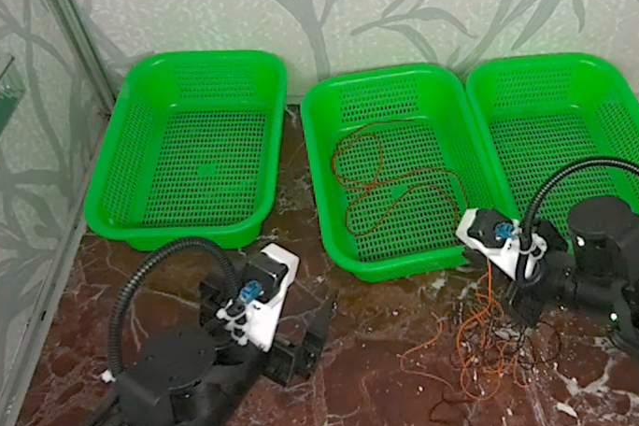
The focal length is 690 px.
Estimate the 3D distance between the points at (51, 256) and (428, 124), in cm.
64.6
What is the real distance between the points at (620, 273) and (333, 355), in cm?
46.6
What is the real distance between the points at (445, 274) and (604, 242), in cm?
43.8
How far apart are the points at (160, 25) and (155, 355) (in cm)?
76.1
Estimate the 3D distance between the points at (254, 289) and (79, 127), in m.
0.794
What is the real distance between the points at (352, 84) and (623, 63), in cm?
48.3
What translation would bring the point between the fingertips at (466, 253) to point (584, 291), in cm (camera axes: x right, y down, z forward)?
10.2, 2.0, -12.6
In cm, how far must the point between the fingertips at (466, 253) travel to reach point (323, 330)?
20.9
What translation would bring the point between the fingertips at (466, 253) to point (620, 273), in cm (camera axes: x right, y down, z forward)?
12.1, -0.6, -17.6
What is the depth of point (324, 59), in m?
1.213
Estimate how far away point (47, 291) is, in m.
1.054
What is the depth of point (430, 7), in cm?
113.5
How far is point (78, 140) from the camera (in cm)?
119.1
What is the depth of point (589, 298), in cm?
65.4
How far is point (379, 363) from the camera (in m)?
0.931
